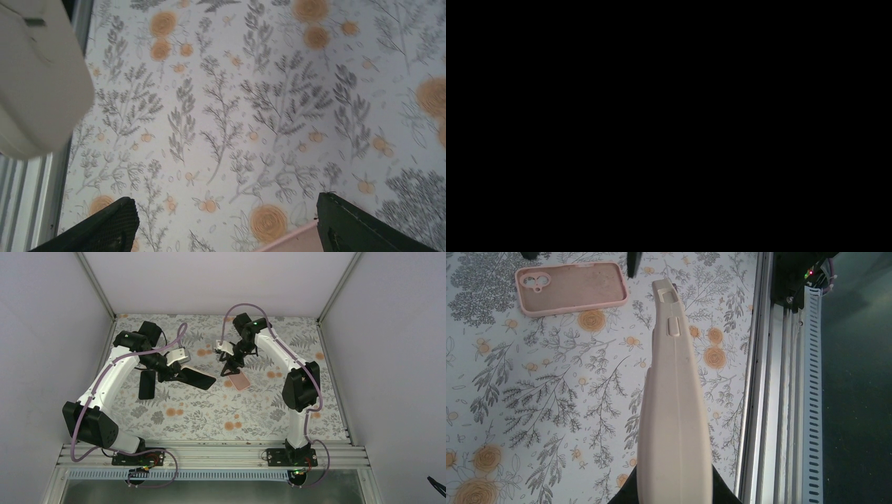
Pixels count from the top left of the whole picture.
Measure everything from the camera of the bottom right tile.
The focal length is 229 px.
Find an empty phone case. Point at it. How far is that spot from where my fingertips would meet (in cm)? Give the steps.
Where the fingertips would meet: pixel (674, 459), depth ≈ 9.5 cm
Empty phone case: pixel (572, 287), depth ≈ 34.5 cm
Ahead = object depth - fingertip depth = 34.5 - 9.5 = 25.0 cm
Right of the fingertips ≈ -15.0 cm
Down from the fingertips ≈ -17.1 cm
Distance = √(ahead² + right² + down²) = √(25.0² + (-15.0)² + (-17.1)²) = 33.8 cm
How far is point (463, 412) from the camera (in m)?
0.270
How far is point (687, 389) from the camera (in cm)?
6.6
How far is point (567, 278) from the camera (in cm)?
34.7
